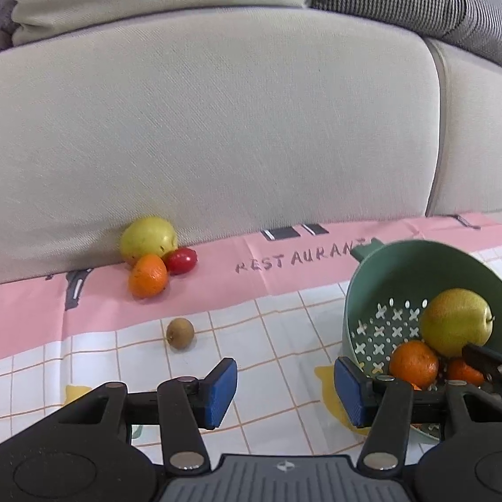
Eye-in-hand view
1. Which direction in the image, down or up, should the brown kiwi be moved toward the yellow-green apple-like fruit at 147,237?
up
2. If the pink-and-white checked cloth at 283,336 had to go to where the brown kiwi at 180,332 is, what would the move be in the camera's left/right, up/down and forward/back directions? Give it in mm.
left 93 millimeters / up 6 millimeters / back 29 millimeters
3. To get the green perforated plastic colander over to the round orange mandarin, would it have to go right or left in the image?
left
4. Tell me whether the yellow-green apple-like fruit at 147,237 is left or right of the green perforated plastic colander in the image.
left
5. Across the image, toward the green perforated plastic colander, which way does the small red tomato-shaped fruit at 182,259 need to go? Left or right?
right
